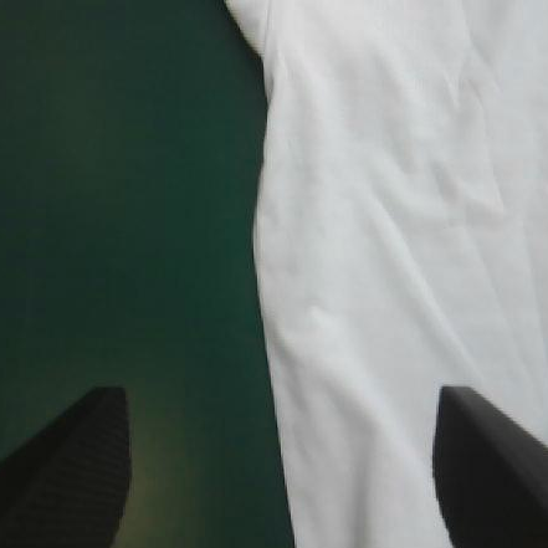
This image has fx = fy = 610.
How far is the T-shirt seen at (467, 216) from my fingertips? Answer in m. Digits only.
0.19
